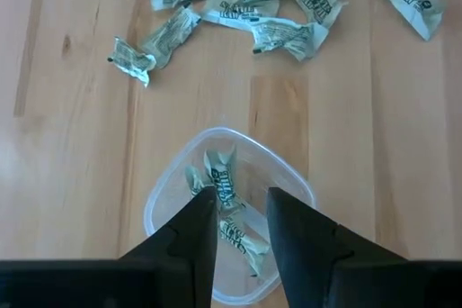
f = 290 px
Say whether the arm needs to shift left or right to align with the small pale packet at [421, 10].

right

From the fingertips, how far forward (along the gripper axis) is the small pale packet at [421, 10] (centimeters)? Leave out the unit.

12.4

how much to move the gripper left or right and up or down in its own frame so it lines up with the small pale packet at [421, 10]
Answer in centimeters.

13.1 to the right, then 7.7 up

